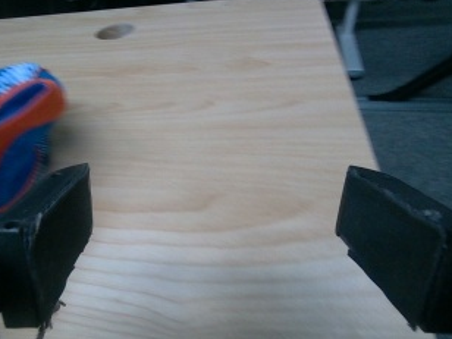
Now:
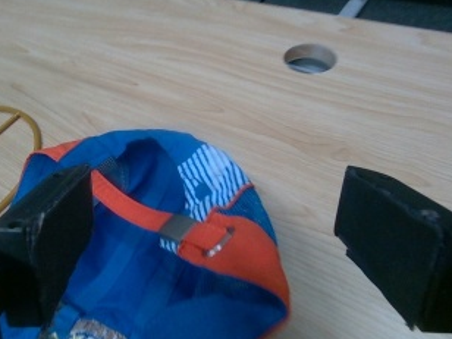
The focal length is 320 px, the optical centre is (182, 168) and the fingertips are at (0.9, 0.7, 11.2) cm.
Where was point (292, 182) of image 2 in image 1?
[104, 94]
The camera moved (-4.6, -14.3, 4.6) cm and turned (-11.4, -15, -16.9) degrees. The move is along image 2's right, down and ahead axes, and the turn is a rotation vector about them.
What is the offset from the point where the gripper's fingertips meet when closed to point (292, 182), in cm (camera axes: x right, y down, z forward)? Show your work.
Match in image 1: (104, 94)
Lens distortion: small
Without the rotation = (104, 94) rotated by (11.4, 15, 16.9) degrees = (222, 17)
Shift in y = 17 − 182 = -165 px
Pixels from centre = 17 − 168 = -151 px
Depth = (focal length × move down − pixels from centre × move ahead) / shift = (320 × (-14.3) − (-151) × 4.6) / (-165) = (-4576 − (-694.6)) / (-165) = -3881.4 / (-165) = 23.5 cm
Right of the camera = (x − centre x) × depth / focal length = (292 − 182) × 23.5 / 320 = 8.1 cm
Down from the camera = (y − centre y) × depth / focal length = (182 − 168) × 23.5 / 320 = 1.0 cm
From the fingertips = (right, down, depth) − fingertips = (8.1, 1.0, 23.5) − (0.9, 0.7, 11.2) = (7.2, 0.3, 12.3) cm
Is that point where the fingertips would close? no
